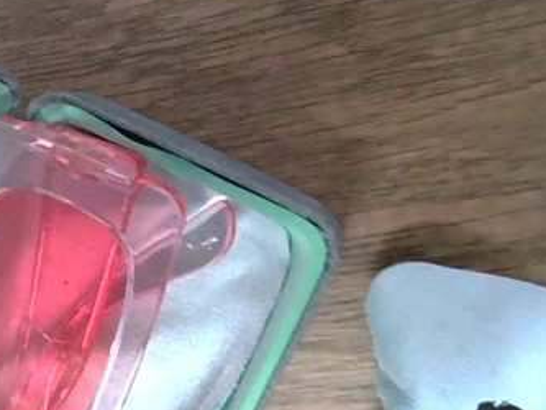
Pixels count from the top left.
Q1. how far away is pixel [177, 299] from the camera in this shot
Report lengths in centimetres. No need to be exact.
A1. 13 centimetres, roughly.

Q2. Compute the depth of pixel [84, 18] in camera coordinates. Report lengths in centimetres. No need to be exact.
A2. About 13 centimetres from the camera.

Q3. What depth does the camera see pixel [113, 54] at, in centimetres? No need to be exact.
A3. 13 centimetres.

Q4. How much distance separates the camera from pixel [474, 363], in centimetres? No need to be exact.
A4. Its depth is about 13 centimetres.

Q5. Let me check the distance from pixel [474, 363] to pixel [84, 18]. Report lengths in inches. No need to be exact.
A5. ~4 inches

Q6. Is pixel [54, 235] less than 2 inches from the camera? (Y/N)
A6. N

